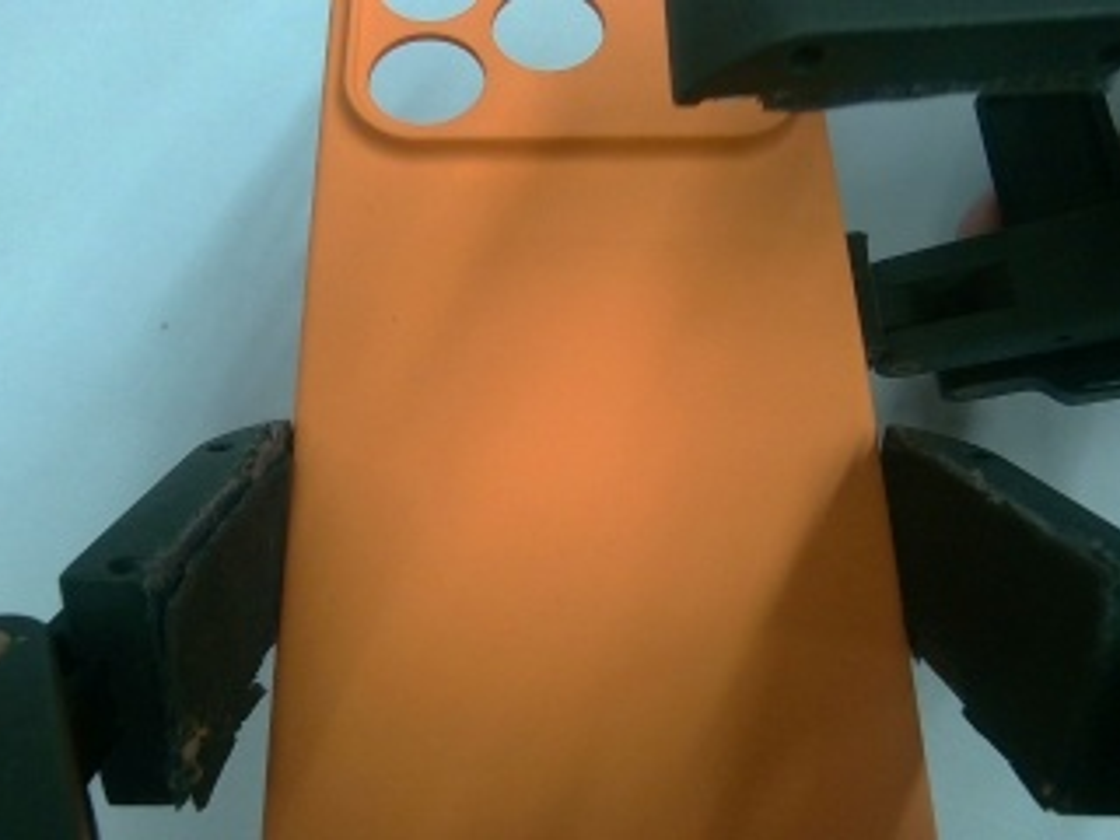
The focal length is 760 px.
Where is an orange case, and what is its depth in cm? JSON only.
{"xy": [596, 656], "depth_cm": 7.8}
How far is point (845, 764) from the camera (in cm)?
7.6
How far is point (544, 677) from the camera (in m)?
0.077
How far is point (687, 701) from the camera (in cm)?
7.7
